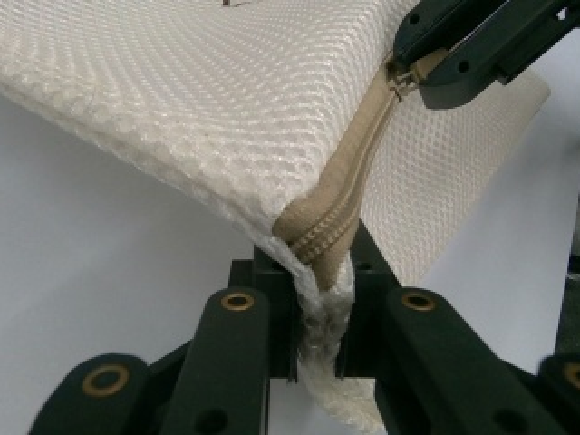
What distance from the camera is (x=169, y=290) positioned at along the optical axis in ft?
0.402

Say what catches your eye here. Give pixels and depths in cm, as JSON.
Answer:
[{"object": "tan zipper", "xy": [339, 205], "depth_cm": 7.8}]

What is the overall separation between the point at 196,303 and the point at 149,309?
0.015 m

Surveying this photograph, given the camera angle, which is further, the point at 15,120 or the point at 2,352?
the point at 15,120

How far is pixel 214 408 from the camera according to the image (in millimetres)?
46

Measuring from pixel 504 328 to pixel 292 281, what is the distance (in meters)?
0.136

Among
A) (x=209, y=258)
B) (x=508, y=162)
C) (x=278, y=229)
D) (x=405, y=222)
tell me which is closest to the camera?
(x=278, y=229)

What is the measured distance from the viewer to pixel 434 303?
0.068 meters

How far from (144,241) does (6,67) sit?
62mm

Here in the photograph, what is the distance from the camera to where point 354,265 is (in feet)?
0.254

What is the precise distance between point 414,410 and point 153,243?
3.75 inches

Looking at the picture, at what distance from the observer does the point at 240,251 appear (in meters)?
0.134

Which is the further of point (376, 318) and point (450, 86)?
point (450, 86)

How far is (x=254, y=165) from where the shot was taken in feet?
0.249

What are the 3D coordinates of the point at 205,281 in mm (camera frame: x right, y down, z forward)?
(-28, 21, 129)

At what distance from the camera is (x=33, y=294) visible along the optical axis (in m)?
0.105

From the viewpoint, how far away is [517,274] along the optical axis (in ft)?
0.638

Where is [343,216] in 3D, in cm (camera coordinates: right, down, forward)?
(1.0, 0.0, 7.7)
